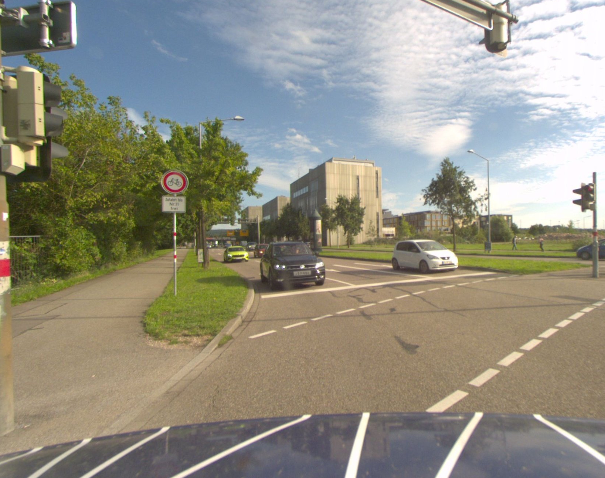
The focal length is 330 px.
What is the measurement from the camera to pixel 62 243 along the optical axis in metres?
14.9

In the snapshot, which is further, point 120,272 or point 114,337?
point 120,272

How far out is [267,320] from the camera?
7762mm

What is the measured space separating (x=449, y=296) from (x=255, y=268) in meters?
16.2

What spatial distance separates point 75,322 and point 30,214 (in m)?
11.3

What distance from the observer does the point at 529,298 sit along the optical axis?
752cm

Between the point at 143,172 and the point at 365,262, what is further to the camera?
the point at 365,262

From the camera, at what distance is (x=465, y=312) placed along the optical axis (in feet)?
22.2

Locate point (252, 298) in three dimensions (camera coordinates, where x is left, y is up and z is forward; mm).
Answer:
(1345, -1770, 10383)

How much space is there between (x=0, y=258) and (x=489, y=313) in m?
15.9

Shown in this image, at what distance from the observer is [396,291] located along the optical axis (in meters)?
10.2

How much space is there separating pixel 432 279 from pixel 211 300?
789 centimetres

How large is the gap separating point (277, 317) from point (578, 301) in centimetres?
721

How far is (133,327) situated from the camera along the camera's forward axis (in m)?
7.42

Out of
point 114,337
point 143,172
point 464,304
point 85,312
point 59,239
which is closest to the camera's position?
point 114,337

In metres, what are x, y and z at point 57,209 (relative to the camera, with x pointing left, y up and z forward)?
(10.21, 1.24, 16.86)

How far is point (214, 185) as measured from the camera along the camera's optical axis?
18461 millimetres

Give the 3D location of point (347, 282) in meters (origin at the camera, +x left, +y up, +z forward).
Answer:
(-1.94, -1.74, 13.25)

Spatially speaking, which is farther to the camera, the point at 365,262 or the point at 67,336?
the point at 365,262

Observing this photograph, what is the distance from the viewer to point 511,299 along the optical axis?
764cm

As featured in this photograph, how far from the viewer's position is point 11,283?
1442 centimetres

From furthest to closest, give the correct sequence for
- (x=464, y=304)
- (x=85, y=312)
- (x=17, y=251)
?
(x=17, y=251) → (x=85, y=312) → (x=464, y=304)

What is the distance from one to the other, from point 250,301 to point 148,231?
36.4 meters
